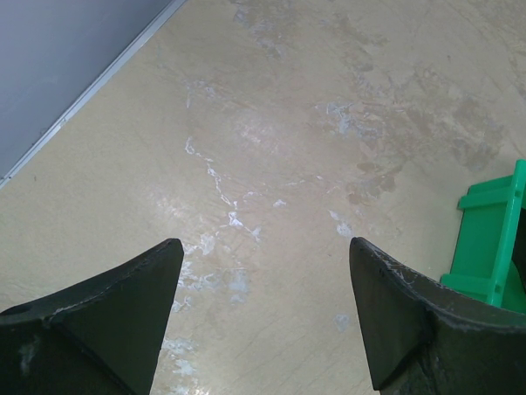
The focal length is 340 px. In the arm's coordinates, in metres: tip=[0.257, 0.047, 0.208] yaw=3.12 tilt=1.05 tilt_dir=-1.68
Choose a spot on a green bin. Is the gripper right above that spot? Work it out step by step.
Green bin: at (483, 273)
Where the gripper would land: (243, 255)
Offset right in the picture ~ 0.220 m
Offset up in the picture ~ -0.018 m
Picture right, in the arm's axes = (cos(yaw), sin(yaw)) = (cos(3.12), sin(3.12)) = (-1.000, 0.022)
Picture up, in the arm's axes = (-sin(yaw), cos(yaw)) = (-0.022, -1.000)
Move = offset right * picture right + offset up * picture up = 0.220 * (-1.000, 0.022) + (-0.018) * (-0.022, -1.000) = (-0.220, 0.023) m
New position = tip + move = (0.257, 0.047) + (-0.220, 0.023) = (0.037, 0.070) m
Distance to move = sqrt((-0.220)**2 + 0.023**2) = 0.221 m
Lined up (within 0.02 m)? 0.221 >= 0.02, so no
